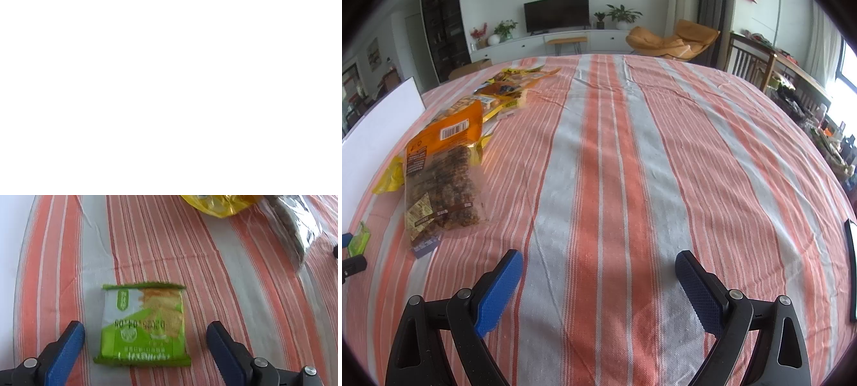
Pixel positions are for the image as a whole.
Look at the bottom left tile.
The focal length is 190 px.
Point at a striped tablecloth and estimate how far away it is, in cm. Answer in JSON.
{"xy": [111, 221], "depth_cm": 15.9}
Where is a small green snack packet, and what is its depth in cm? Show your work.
Position in the image: (143, 327)
Endpoints: (102, 323), (184, 324)
Span in pixels = √((184 − 102)² + (324 − 323)²) = 82 px
Real span ≈ 5.1 cm
Distance = focal length × real span / span in pixels = 190 × 5.1 / 82 = 11.8 cm
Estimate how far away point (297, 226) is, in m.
0.124
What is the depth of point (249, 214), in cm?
16.7
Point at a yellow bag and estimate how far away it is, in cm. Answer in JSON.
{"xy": [210, 196], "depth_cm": 14.3}
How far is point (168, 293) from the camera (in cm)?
12.2
